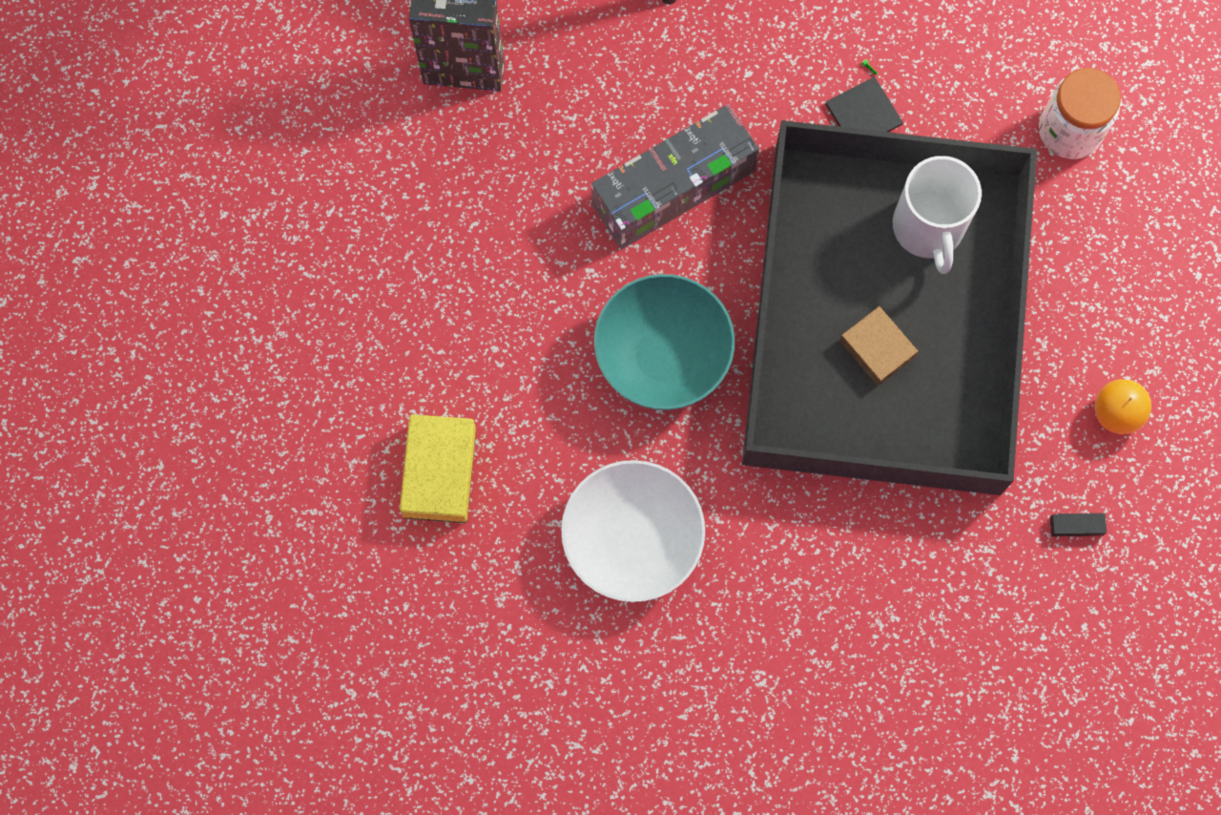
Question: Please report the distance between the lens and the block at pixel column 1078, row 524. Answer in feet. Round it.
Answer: 7 feet

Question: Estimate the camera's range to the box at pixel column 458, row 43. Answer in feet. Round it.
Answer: 8 feet

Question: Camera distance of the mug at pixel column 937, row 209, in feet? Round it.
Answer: 8 feet

